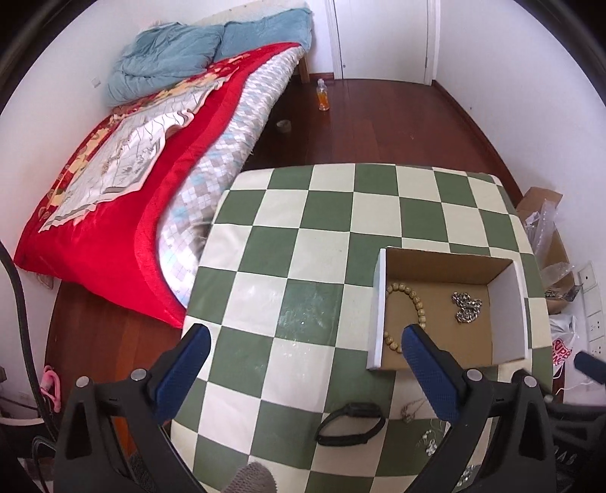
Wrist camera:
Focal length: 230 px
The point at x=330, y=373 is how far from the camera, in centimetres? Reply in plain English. The point at x=330, y=373 has a depth from the camera of 24.4 cm.
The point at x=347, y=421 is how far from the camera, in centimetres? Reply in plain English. The estimated depth of the point at x=347, y=421 from the camera is 21.3 cm.
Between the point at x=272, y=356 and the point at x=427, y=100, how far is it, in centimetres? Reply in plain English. The vector from the point at x=427, y=100 to the point at x=272, y=356 has a length of 203.9 cm.
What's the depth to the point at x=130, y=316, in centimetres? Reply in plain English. The point at x=130, y=316 appears at a camera distance of 81.4 cm.
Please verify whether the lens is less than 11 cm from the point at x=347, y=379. no
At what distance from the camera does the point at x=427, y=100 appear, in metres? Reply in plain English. The range from the camera to the point at x=427, y=100 is 1.363 m.
